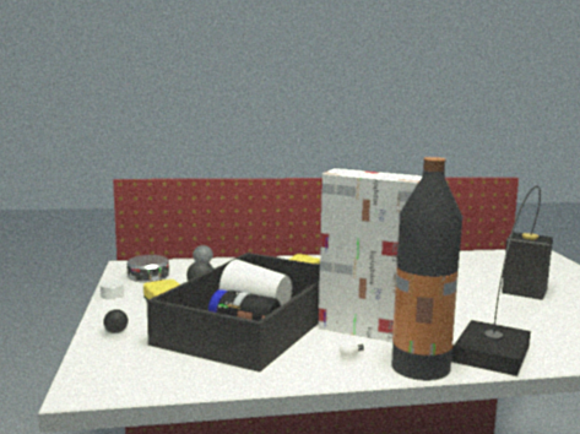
Q: Depth estimate for the cylinder near (112, 289), please.
A: 119.8 cm
Q: Where along the depth axis is the spot at pixel (126, 319), counting from the camera?
A: 104.5 cm
Q: What's the extra depth of the spot at pixel (309, 242) beyond the ball near (115, 321)?
A: 67.6 cm
Q: Next, the distance between the spot at pixel (309, 242) and the ball near (115, 321).
A: 75.8 cm
